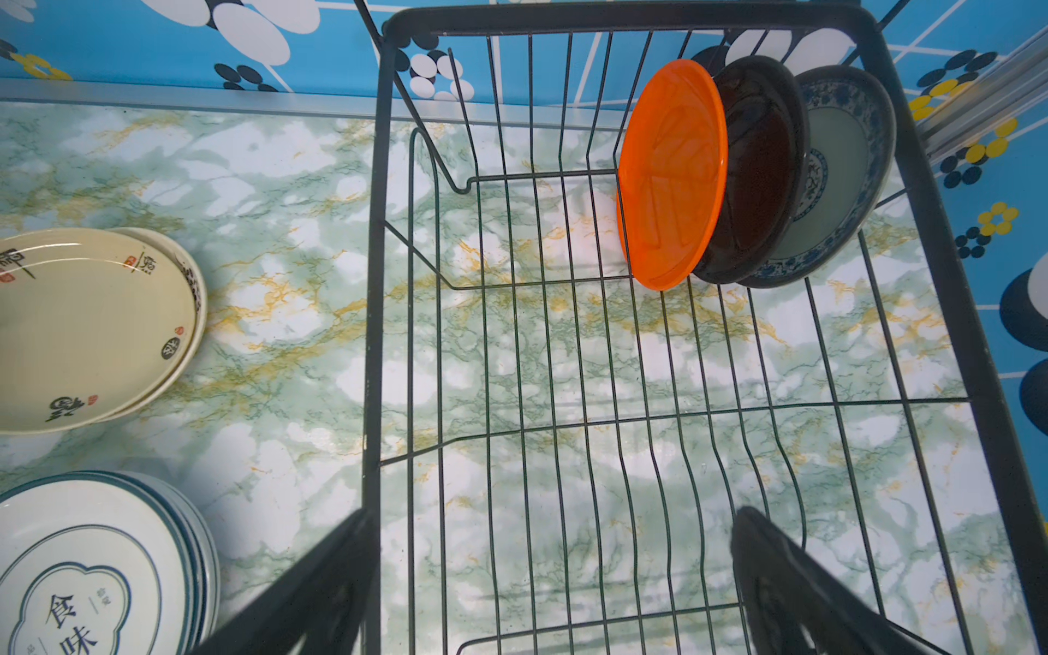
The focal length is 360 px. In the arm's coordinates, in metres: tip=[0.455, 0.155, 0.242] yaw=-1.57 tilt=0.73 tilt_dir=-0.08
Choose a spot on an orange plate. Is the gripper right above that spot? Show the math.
Orange plate: pixel (674, 148)
Going straight down, the gripper lands at: (525, 458)
Offset right in the picture ≈ 0.102 m
Offset up in the picture ≈ 0.211 m
Picture right, in the arm's axes = (cos(yaw), sin(yaw)) = (cos(-1.57), sin(-1.57)) = (0.001, -1.000)
Picture up, in the arm's axes = (-sin(yaw), cos(yaw)) = (1.000, 0.001)
Move = offset right * picture right + offset up * picture up = 0.102 * (0.001, -1.000) + 0.211 * (1.000, 0.001) = (0.211, -0.102) m
New position = tip + move = (0.455, 0.155) + (0.211, -0.102) = (0.666, 0.053) m
Distance to move = sqrt(0.211^2 + (-0.102)^2) = 0.234 m
Lined up (within 0.02 m)? 0.234 >= 0.02, so no
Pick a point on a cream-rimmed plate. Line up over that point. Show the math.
Cream-rimmed plate: pixel (125, 305)
Going straight down, the gripper lands at: (525, 458)
Offset right in the picture ≈ -0.344 m
Offset up in the picture ≈ 0.113 m
Picture right, in the arm's axes = (cos(yaw), sin(yaw)) = (cos(-1.57), sin(-1.57)) = (0.001, -1.000)
Picture up, in the arm's axes = (-sin(yaw), cos(yaw)) = (1.000, 0.001)
Move = offset right * picture right + offset up * picture up = -0.344 * (0.001, -1.000) + 0.113 * (1.000, 0.001) = (0.113, 0.344) m
New position = tip + move = (0.455, 0.155) + (0.113, 0.344) = (0.568, 0.499) m
Distance to move = sqrt(0.113^2 + 0.344^2) = 0.362 m
Already lined up (within 0.02 m)? 0.362 >= 0.02, so no
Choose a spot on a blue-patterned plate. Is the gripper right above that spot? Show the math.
Blue-patterned plate: pixel (846, 96)
Going straight down, the gripper lands at: (525, 458)
Offset right in the picture ≈ 0.204 m
Offset up in the picture ≈ 0.225 m
Picture right, in the arm's axes = (cos(yaw), sin(yaw)) = (cos(-1.57), sin(-1.57)) = (0.001, -1.000)
Picture up, in the arm's axes = (-sin(yaw), cos(yaw)) = (1.000, 0.001)
Move = offset right * picture right + offset up * picture up = 0.204 * (0.001, -1.000) + 0.225 * (1.000, 0.001) = (0.225, -0.204) m
New position = tip + move = (0.455, 0.155) + (0.225, -0.204) = (0.680, -0.049) m
Distance to move = sqrt(0.225^2 + (-0.204)^2) = 0.304 m
Lined up (within 0.02 m)? 0.304 >= 0.02, so no
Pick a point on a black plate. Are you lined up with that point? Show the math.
Black plate: pixel (766, 112)
Going straight down, the gripper lands at: (525, 458)
Offset right in the picture ≈ 0.152 m
Offset up in the picture ≈ 0.216 m
Picture right, in the arm's axes = (cos(yaw), sin(yaw)) = (cos(-1.57), sin(-1.57)) = (0.001, -1.000)
Picture up, in the arm's axes = (-sin(yaw), cos(yaw)) = (1.000, 0.001)
Move = offset right * picture right + offset up * picture up = 0.152 * (0.001, -1.000) + 0.216 * (1.000, 0.001) = (0.216, -0.152) m
New position = tip + move = (0.455, 0.155) + (0.216, -0.152) = (0.671, 0.003) m
Distance to move = sqrt(0.216^2 + (-0.152)^2) = 0.264 m
Lined up (within 0.02 m)? 0.264 >= 0.02, so no
